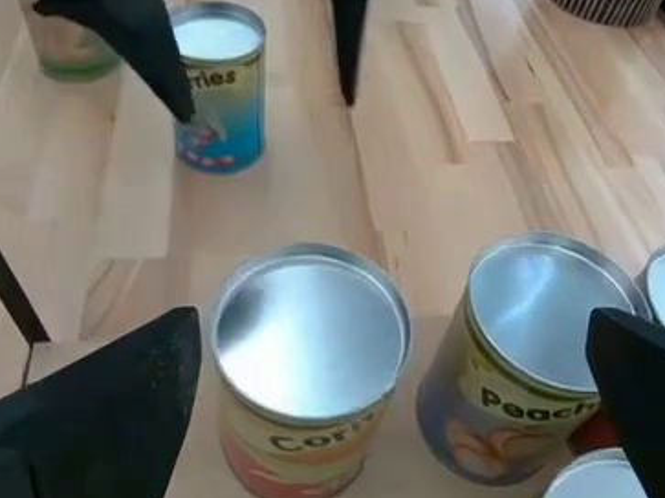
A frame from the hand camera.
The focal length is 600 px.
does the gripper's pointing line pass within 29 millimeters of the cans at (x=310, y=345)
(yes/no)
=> No.
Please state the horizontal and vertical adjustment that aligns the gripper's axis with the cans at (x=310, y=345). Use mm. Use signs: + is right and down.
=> [-23, 50]
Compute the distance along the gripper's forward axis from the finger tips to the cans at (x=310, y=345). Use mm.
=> 76
